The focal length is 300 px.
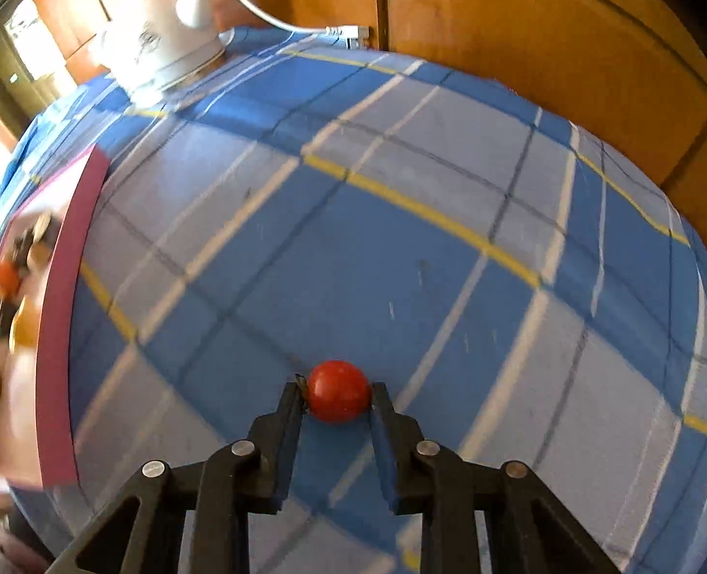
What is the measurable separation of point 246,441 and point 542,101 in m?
0.391

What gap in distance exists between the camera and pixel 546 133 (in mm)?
201

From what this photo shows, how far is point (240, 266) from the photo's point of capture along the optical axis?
156mm

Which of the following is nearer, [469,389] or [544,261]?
[469,389]

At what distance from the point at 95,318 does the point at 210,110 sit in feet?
0.686

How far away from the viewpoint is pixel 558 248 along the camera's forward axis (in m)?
0.155

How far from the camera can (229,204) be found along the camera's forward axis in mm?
175

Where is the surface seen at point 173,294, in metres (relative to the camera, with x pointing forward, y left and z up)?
(0.149, 0.102, -0.003)

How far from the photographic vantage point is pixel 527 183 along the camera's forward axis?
0.177 m

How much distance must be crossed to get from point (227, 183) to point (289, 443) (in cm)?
16.9

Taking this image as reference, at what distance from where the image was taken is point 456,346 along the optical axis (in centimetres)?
13.5

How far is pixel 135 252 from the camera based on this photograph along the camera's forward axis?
162 mm

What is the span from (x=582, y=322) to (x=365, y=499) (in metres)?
0.150

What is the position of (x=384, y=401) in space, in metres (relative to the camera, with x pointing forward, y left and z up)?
(0.106, -0.012, -0.043)

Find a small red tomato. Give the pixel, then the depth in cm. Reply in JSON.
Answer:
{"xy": [339, 391], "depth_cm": 10.7}

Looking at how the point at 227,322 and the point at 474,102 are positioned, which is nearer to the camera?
the point at 227,322

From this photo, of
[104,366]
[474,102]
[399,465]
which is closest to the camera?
[399,465]

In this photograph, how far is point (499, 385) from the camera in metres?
0.126
